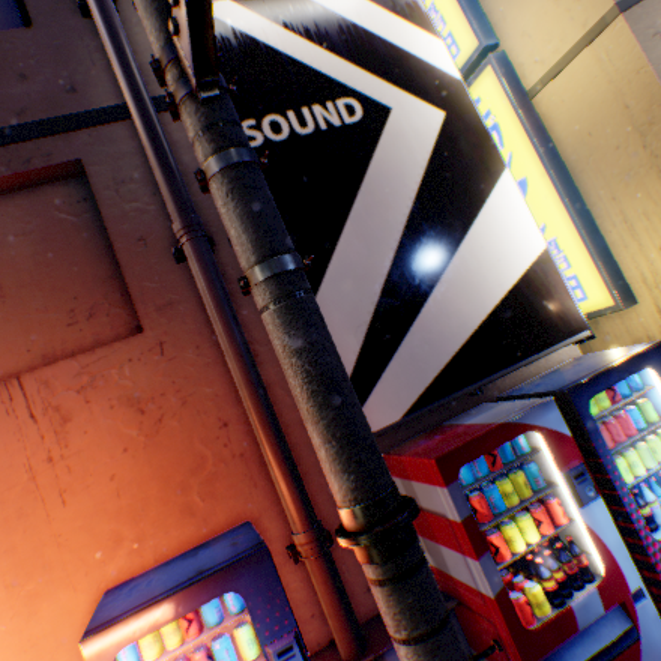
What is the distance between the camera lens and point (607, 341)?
8.34m

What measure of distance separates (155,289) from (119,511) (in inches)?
68.1

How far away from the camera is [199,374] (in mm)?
3889

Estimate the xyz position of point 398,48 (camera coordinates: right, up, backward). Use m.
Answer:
(0.70, 2.94, -4.91)

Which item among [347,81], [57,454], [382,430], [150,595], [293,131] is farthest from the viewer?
[347,81]

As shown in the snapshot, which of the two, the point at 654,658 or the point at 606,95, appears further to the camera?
the point at 606,95

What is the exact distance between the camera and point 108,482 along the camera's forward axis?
355 centimetres

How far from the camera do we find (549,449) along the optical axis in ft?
11.9

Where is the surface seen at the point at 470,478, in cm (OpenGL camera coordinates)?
(99, -105, -358)

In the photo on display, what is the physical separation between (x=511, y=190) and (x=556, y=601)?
3.60 meters

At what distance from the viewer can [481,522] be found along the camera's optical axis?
11.7 ft

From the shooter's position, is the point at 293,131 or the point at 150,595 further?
the point at 293,131

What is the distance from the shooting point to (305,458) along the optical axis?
4.01 metres

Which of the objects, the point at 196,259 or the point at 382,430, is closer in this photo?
the point at 196,259

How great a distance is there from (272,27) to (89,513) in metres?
4.58

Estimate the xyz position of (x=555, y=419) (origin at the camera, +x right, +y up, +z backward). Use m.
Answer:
(1.64, -0.65, -3.71)

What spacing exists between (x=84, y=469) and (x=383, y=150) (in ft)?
12.4

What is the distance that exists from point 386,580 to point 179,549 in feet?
8.45

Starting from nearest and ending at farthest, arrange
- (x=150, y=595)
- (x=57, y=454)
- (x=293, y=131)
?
(x=150, y=595), (x=57, y=454), (x=293, y=131)

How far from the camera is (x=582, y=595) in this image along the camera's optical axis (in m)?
3.49

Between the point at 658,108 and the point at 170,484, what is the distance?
724cm

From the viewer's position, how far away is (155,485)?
364 centimetres

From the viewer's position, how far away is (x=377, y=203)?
4465 millimetres
